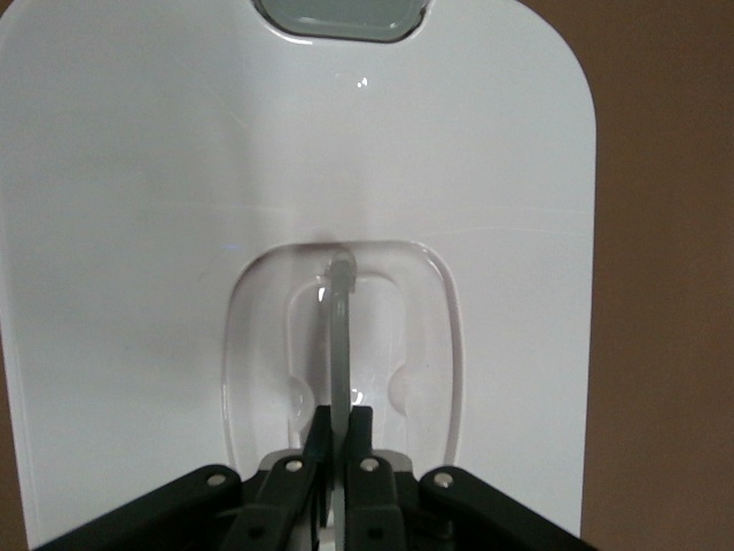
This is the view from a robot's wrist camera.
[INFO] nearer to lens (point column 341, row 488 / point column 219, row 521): Point column 219, row 521
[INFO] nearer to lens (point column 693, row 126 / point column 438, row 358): Point column 438, row 358
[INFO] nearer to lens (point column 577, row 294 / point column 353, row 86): Point column 353, row 86
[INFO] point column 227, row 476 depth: 0.112 m
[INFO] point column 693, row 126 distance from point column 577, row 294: 0.314 m
